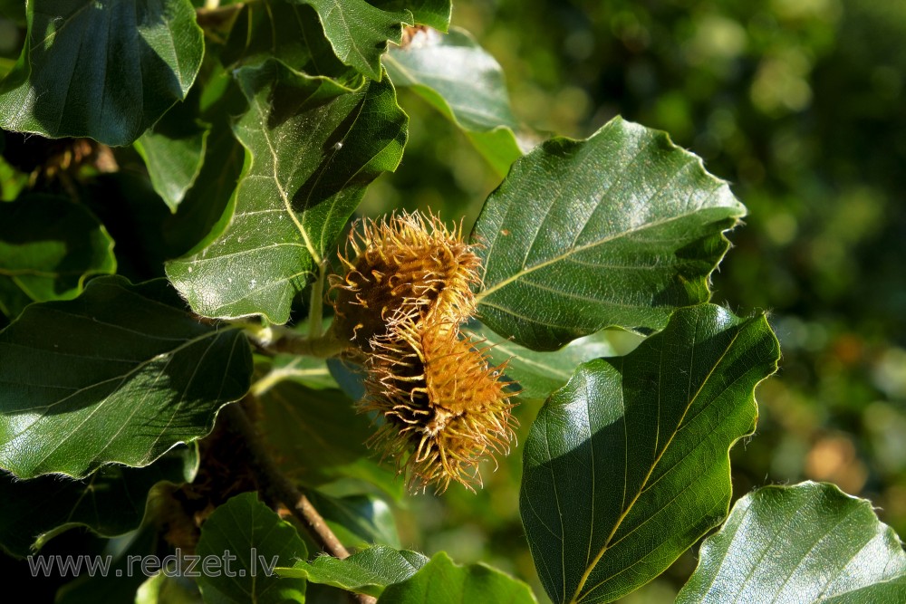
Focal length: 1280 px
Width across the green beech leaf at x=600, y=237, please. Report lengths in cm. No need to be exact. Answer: 4
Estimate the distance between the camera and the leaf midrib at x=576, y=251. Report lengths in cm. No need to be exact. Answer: 23
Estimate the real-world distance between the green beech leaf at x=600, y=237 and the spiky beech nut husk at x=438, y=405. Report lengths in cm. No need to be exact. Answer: 4
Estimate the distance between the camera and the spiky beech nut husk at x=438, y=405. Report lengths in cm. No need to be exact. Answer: 21
